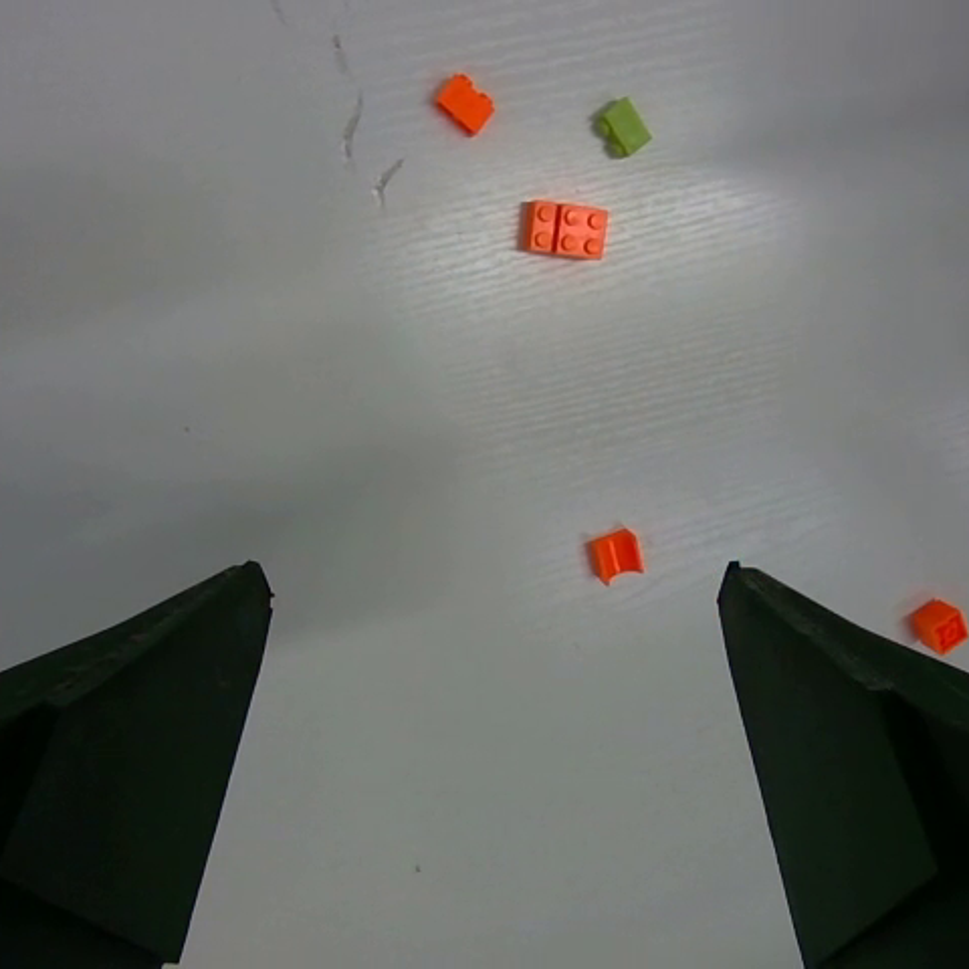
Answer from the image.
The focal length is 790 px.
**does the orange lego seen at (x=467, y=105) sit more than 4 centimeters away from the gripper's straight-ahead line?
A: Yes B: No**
B

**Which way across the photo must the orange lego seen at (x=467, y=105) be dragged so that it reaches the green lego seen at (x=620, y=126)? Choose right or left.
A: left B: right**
B

